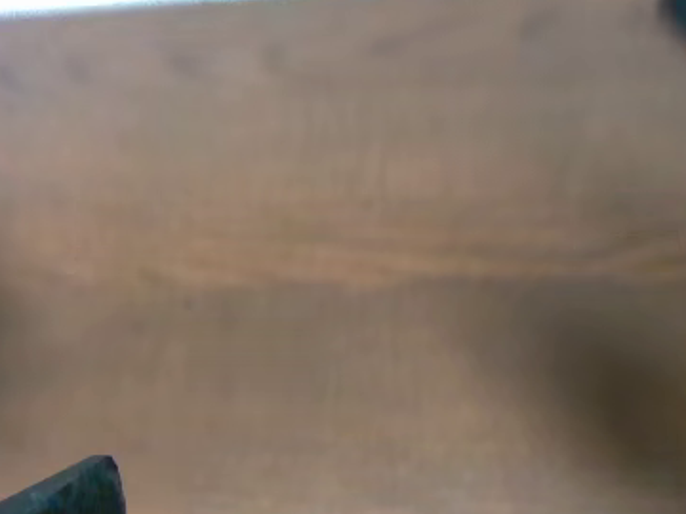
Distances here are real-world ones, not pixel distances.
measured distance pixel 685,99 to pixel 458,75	18.5 cm
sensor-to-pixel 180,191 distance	53.0 cm
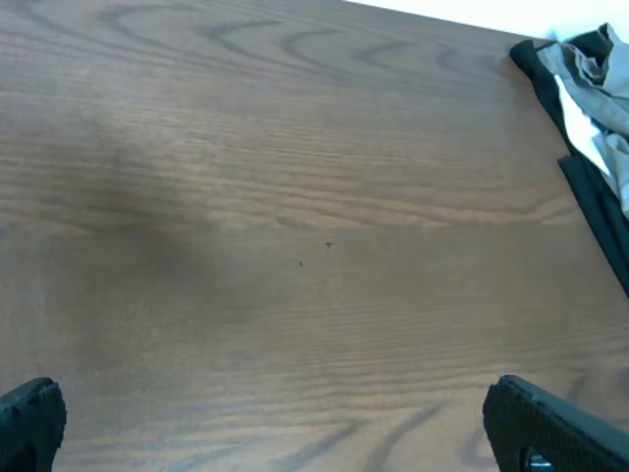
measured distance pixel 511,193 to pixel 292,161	29.4 cm
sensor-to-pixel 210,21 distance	51.3 cm
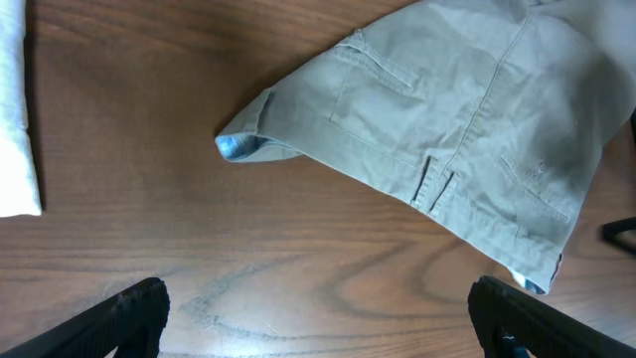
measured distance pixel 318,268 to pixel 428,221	13.0 cm
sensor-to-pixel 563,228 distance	37.8 cm
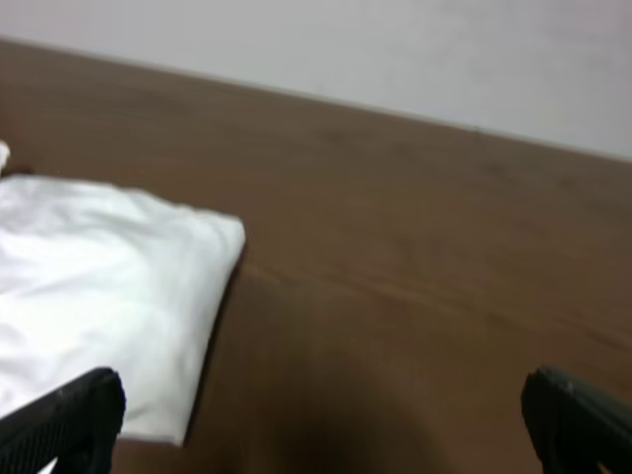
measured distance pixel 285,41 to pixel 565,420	56.5 cm
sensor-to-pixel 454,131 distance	57.5 cm
